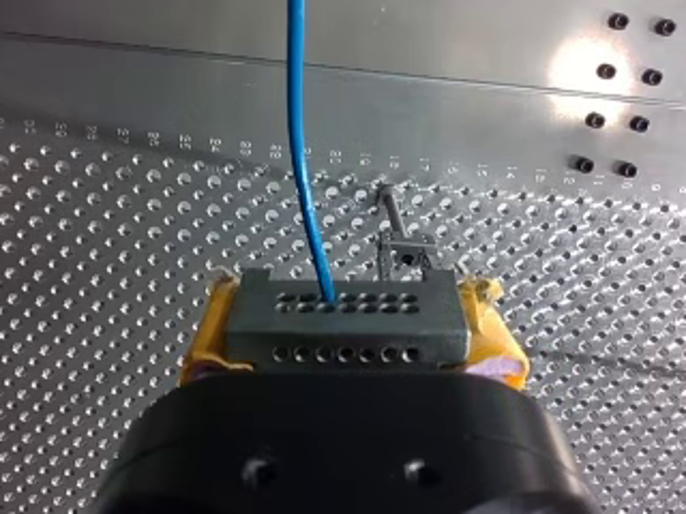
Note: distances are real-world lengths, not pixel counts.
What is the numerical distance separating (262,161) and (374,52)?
0.11 meters

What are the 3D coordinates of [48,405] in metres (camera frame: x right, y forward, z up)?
(-0.240, 0.527, -0.121)

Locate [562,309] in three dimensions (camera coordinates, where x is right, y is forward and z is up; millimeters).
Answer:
(169, 495, -41)

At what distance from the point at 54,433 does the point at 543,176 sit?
1.442 feet

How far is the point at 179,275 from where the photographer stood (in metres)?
0.49

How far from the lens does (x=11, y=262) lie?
482mm

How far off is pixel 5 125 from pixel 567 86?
38.2 centimetres

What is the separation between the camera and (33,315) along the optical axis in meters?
0.50

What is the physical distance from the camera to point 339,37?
42.8 cm

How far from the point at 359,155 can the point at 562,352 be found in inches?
8.88

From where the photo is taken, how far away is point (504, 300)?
0.49 m

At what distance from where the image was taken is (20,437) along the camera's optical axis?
538mm

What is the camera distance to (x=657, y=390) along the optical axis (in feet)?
1.71

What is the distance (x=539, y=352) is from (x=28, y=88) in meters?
0.42

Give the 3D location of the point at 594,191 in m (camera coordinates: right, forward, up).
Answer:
(0.180, 0.462, 0.047)

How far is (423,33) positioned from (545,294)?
0.699ft

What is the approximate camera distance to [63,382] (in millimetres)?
518

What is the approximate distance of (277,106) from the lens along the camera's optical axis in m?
0.44
